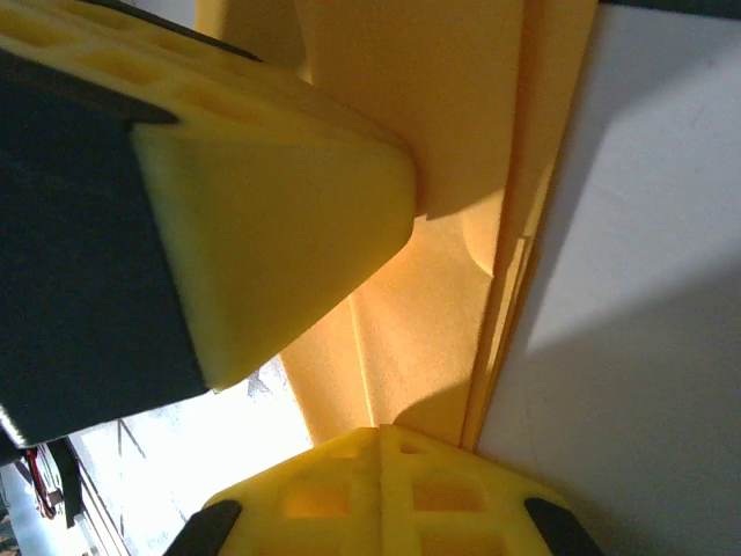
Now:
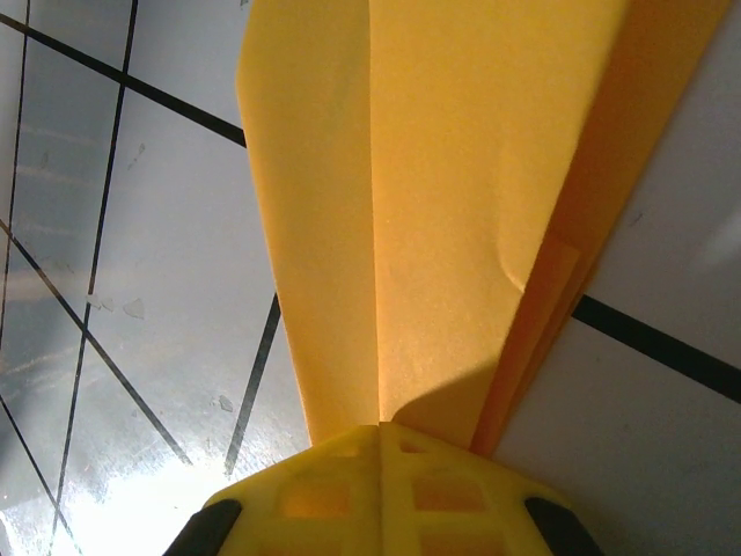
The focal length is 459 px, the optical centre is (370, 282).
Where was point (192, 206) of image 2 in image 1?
hidden
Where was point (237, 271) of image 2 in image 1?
hidden
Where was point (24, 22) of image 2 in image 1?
out of view
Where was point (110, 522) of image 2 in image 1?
[160, 420]
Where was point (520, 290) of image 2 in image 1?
moved
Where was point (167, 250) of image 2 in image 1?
hidden
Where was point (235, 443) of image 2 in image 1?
hidden
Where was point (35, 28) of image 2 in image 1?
out of view
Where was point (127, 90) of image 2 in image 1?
out of view
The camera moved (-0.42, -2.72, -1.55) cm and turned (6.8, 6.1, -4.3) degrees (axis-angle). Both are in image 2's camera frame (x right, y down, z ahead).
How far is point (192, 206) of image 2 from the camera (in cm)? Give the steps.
Match in image 1: hidden, so can't triangulate
Depth: about 13.4 cm
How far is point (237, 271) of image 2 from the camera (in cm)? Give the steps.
Match in image 1: hidden, so can't triangulate
Depth: about 12.2 cm
